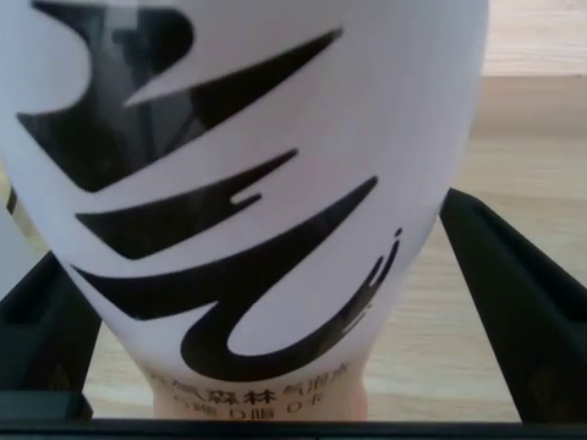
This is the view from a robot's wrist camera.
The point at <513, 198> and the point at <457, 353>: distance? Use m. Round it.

About 0.13 m.

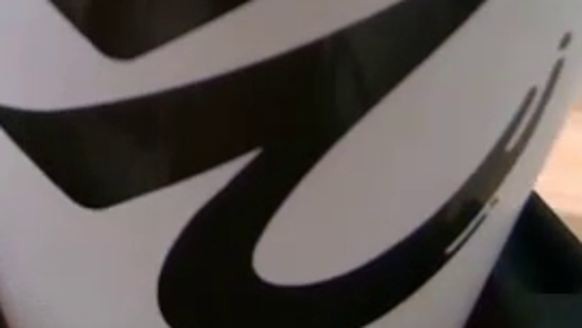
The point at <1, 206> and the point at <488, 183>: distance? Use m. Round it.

About 0.05 m.

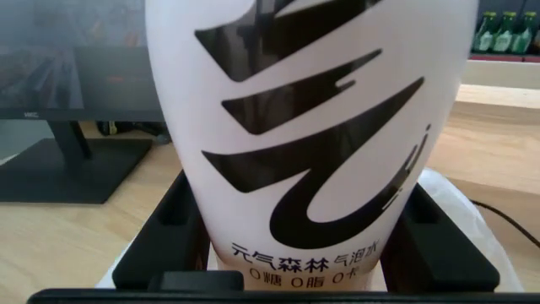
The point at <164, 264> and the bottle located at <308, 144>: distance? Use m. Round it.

About 0.04 m.

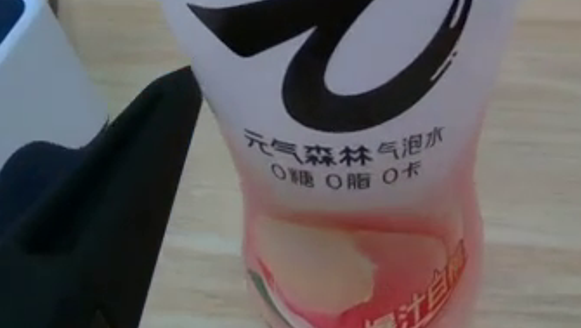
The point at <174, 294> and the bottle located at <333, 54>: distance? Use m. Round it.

About 0.15 m.

